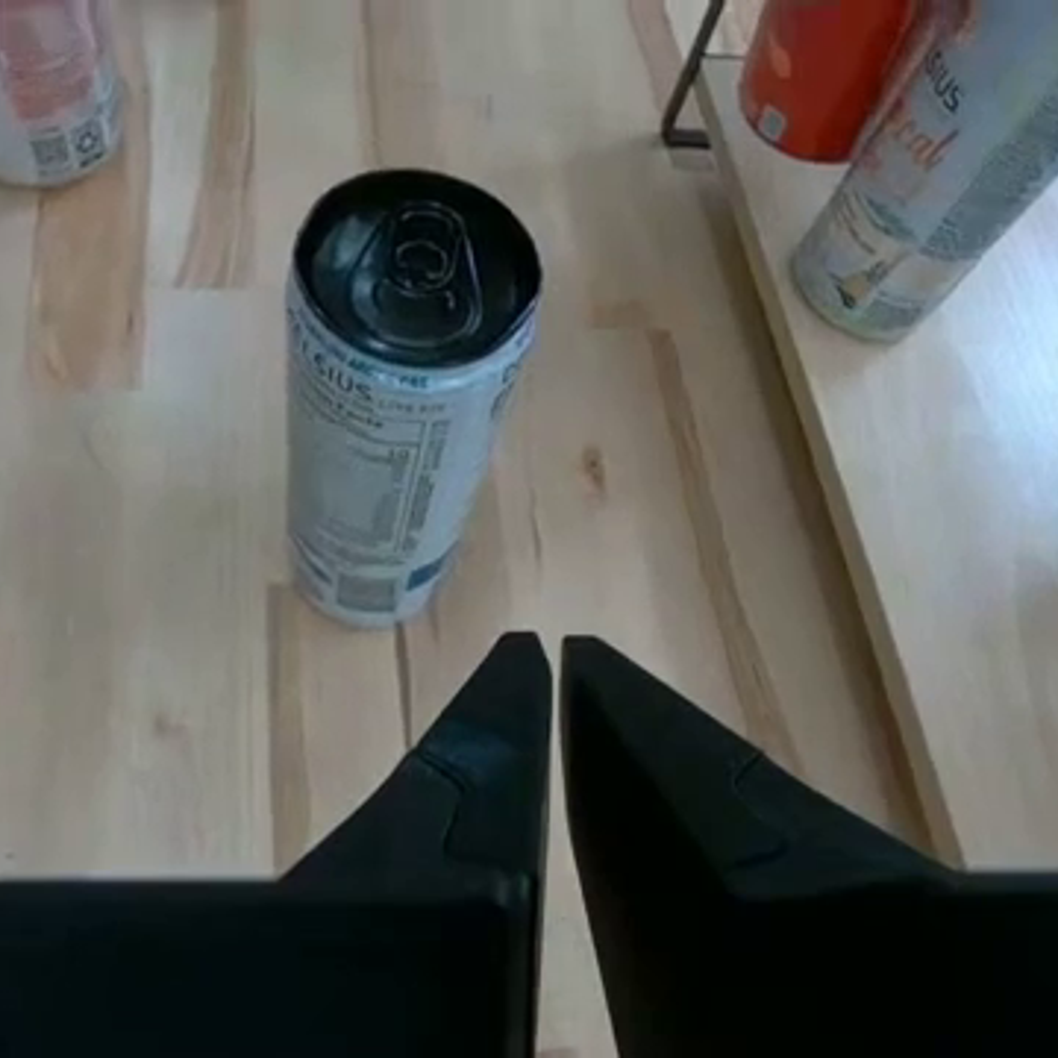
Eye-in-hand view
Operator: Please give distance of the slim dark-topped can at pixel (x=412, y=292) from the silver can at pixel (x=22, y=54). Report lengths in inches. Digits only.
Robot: 9.0
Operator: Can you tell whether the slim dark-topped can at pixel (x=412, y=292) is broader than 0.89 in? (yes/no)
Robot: Yes
